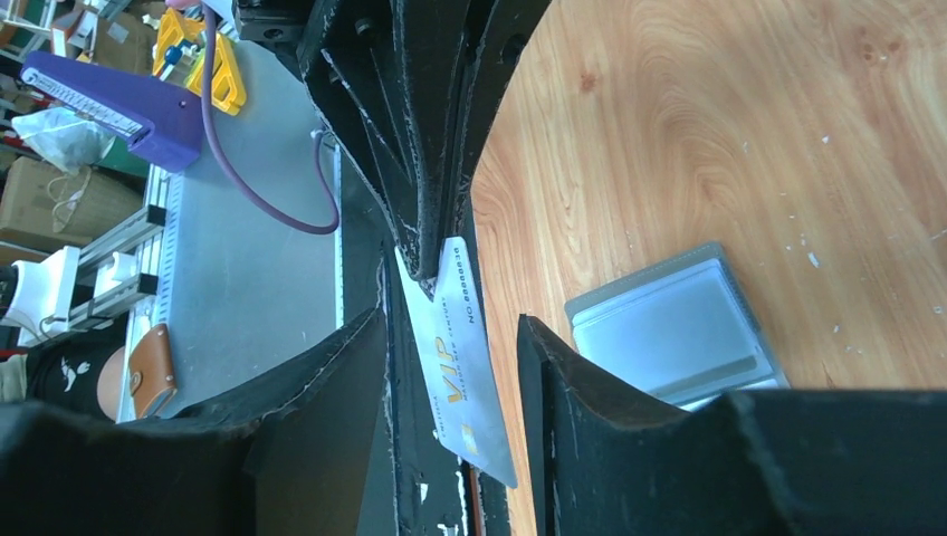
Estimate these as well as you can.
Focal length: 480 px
> How deep is the whitish credit card relative to the fingertips, in the gripper's pointing direction in inches? Leave out the unit.
0.4
> Check whether the end effector's approach axis comes within 1 inch of the whitish credit card.
yep
